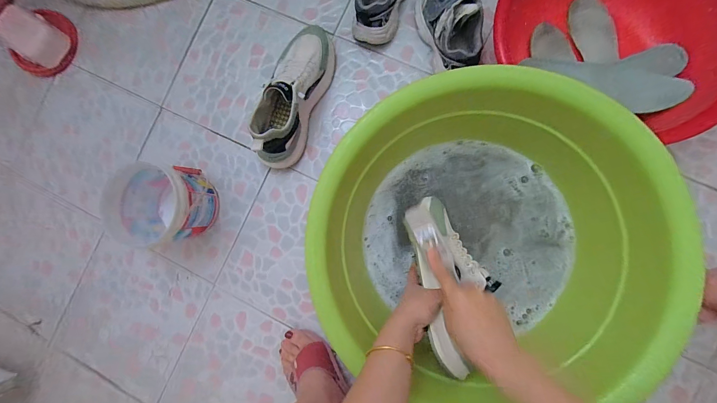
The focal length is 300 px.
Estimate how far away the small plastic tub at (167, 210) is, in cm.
58.7
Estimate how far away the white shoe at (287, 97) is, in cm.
58.7
